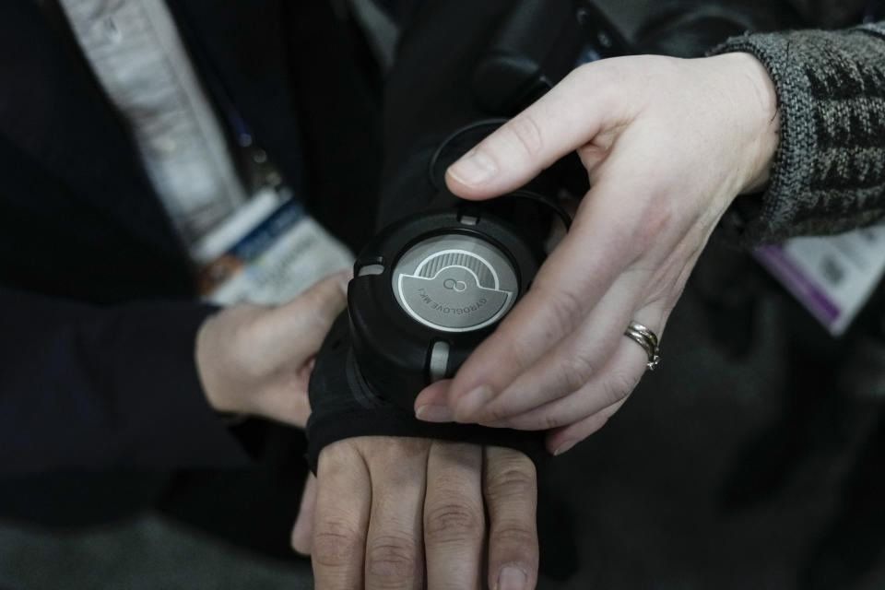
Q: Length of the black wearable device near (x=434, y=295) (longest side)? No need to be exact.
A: about 82 mm
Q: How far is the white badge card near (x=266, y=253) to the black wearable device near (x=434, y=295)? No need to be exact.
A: about 264 mm
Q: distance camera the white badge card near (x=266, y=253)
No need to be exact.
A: about 667 mm
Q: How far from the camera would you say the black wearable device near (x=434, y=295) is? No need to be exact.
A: about 422 mm
